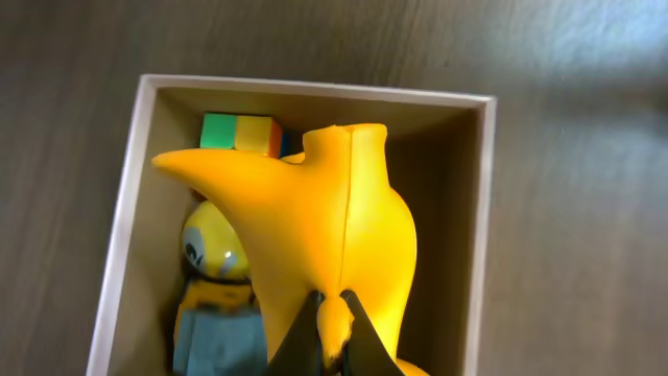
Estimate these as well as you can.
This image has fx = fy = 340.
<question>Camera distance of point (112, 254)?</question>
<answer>0.18 meters.</answer>
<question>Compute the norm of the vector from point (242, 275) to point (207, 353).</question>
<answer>0.05 meters.</answer>
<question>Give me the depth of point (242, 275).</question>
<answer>0.23 meters.</answer>
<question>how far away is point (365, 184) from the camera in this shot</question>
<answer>0.10 meters.</answer>
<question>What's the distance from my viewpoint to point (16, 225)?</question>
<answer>0.31 meters.</answer>
